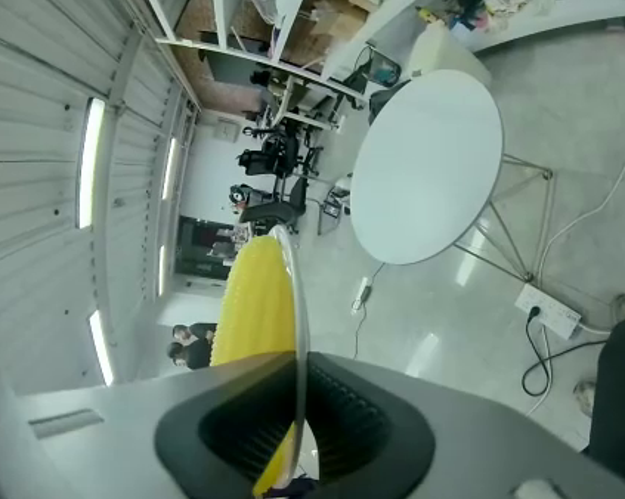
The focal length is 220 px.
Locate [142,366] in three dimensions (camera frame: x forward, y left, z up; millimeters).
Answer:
(3689, 3551, -2502)

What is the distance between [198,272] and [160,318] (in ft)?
4.07

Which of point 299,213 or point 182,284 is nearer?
point 299,213

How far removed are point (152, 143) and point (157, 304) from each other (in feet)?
10.43

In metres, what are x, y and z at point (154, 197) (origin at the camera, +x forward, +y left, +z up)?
(3.714, 3.064, 1.017)

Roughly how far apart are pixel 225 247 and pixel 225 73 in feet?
7.87

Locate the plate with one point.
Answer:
(297, 312)

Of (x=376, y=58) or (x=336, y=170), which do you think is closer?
(x=376, y=58)

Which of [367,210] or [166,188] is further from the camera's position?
[166,188]

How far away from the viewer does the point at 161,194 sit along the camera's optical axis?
11.646ft

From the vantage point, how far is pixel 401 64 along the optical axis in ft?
4.02

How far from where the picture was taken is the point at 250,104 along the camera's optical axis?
12.430ft

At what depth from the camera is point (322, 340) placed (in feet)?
6.70

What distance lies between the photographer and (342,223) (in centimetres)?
206.7

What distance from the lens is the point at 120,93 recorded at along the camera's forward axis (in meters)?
1.64

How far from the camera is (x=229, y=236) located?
4.13 meters

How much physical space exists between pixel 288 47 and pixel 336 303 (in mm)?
2679

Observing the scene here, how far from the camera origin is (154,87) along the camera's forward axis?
8.519ft

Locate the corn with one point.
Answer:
(247, 300)
